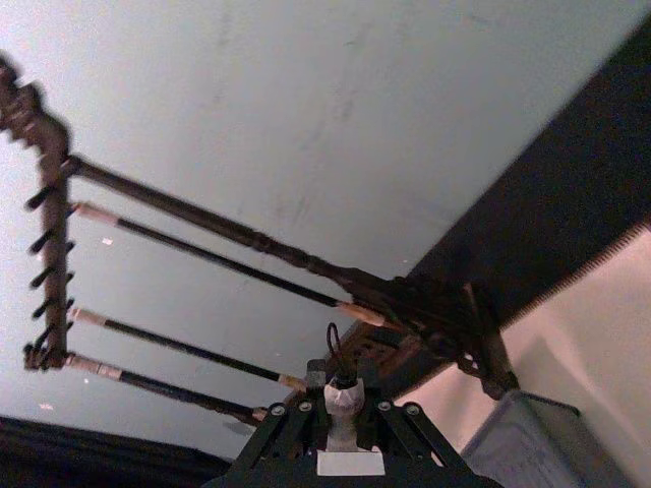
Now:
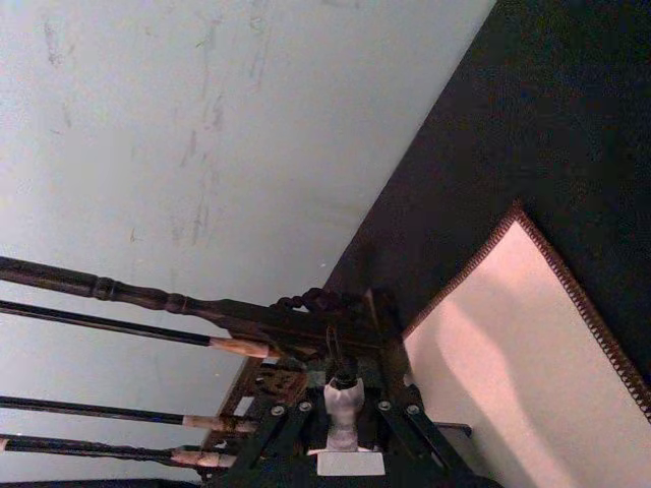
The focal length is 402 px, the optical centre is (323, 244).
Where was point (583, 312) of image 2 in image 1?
out of view
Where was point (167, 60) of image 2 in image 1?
[317, 54]
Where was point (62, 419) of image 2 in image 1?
hidden
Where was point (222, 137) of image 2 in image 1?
[345, 128]
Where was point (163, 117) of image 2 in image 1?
[299, 104]
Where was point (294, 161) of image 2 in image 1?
[404, 158]
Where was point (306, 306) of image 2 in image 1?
[416, 287]
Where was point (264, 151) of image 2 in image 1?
[380, 146]
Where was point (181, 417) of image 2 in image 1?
[277, 375]
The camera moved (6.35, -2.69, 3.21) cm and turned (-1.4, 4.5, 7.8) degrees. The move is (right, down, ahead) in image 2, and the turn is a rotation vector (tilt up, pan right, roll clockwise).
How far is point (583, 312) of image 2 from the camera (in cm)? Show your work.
Match in image 1: out of view, so can't triangulate
Estimated depth ≈ 16.9 cm
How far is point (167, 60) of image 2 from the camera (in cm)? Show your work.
Match in image 1: (317, 54)
Lens distortion: small
With the camera's turn undone = (317, 54) rotated by (1.4, -4.5, -7.8) degrees = (258, 45)
Parallax in x = 258 − 167 = 91 px
Pixels from centre = 258 − 323 = -65 px
Depth = (focal length × move right − pixels from centre × move ahead) / parallax = (402 × 6.35 − (-65) × 3.21) / 91 = (2552.7 − (-208.65)) / 91 = 2761.35 / 91 = 30.3 cm
